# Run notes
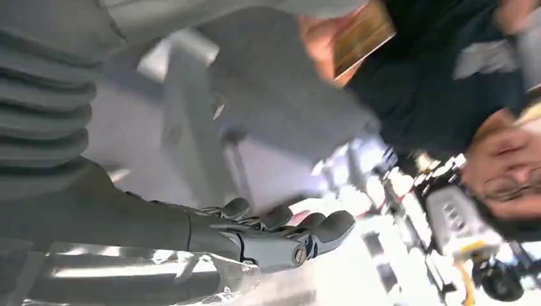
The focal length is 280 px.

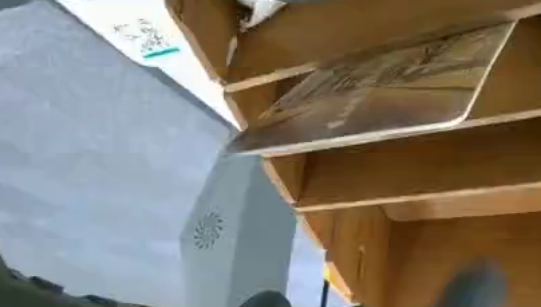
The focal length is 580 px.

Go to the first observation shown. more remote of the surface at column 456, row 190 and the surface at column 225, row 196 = surface at column 456, row 190
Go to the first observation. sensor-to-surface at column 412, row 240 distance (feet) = 6
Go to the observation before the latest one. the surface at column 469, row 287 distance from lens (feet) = 5
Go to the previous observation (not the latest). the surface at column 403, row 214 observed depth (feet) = 6
